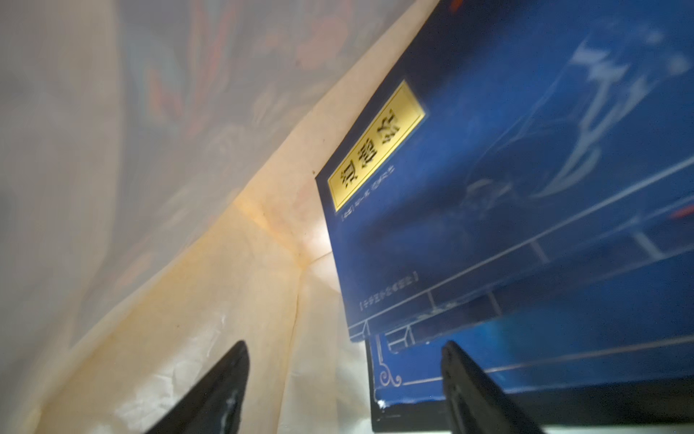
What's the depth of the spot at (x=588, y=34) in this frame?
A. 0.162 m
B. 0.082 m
B. 0.082 m
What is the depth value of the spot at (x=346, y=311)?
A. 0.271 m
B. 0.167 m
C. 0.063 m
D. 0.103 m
B. 0.167 m
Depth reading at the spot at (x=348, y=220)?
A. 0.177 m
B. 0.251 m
A. 0.177 m
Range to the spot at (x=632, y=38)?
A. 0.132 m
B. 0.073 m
B. 0.073 m
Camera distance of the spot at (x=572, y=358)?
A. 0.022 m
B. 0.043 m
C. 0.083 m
C. 0.083 m
